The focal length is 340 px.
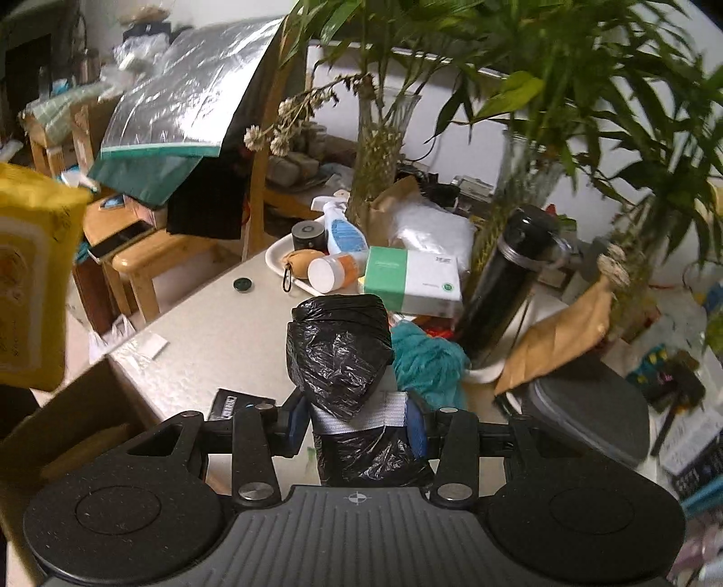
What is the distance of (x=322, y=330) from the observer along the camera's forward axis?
12.9cm

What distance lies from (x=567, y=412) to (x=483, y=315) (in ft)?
0.529

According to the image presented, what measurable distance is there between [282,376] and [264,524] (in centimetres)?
38.2

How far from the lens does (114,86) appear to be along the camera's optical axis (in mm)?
692

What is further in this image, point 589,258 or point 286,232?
point 286,232

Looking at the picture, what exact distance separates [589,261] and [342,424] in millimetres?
769

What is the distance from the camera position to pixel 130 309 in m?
0.953

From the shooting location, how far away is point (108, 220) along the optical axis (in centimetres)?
64.1

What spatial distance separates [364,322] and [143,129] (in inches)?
31.75

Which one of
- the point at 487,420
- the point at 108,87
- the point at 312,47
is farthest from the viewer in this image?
the point at 312,47

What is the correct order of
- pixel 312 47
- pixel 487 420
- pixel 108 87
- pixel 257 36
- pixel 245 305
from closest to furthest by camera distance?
pixel 487 420 → pixel 245 305 → pixel 257 36 → pixel 108 87 → pixel 312 47

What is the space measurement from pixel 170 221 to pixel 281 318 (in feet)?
1.224

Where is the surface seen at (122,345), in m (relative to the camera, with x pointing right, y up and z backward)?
(-0.342, -0.048, -0.406)

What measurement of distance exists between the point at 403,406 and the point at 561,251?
288mm

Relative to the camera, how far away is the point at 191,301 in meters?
0.485

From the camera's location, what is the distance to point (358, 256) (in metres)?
0.530

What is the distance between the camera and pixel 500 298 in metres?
0.372

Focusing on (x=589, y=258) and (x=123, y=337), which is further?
(x=123, y=337)

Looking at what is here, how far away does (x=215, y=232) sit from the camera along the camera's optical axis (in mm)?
699

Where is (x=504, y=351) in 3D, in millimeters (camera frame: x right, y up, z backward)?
(223, -59, -479)

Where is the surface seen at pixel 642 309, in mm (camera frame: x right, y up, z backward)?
(591, 6, -517)

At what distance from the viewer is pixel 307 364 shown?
0.410 ft

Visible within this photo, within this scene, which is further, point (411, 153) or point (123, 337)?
point (411, 153)
